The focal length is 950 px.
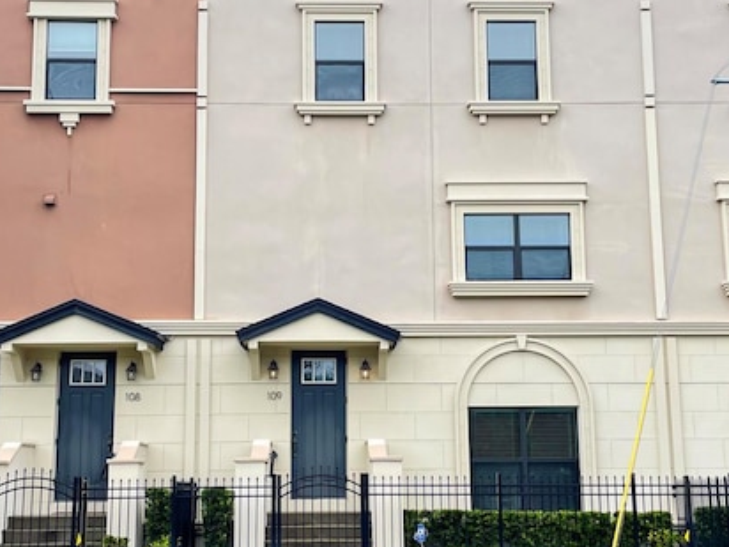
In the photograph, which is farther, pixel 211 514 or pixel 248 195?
pixel 248 195

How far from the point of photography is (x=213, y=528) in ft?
46.4

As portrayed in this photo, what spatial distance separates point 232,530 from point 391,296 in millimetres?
4897

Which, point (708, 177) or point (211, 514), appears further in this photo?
point (708, 177)

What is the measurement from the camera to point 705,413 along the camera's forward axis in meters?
16.3

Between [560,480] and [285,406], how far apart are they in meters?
4.83

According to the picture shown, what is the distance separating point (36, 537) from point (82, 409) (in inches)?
92.7

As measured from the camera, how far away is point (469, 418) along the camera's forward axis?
16.2m

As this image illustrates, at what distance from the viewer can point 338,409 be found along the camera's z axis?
16.0 meters

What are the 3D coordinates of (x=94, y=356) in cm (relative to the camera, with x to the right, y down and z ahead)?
(-462, 142, 1599)

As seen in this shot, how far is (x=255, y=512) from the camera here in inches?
549

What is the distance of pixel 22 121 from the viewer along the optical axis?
1670cm

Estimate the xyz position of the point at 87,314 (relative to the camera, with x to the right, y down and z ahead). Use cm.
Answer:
(-453, 67, 1532)

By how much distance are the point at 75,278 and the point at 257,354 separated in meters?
3.48

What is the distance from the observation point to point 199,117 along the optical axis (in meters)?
16.9

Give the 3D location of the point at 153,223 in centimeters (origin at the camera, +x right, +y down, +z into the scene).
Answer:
(-372, -87, 1655)

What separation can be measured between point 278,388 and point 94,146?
17.8 ft

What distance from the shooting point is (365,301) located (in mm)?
16471

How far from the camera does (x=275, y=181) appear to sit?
16866 millimetres

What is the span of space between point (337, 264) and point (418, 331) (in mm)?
1850
